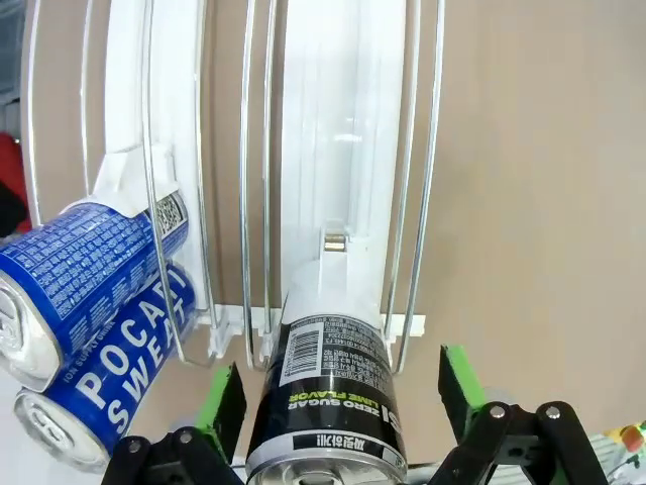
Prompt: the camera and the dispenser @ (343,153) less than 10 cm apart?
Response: No

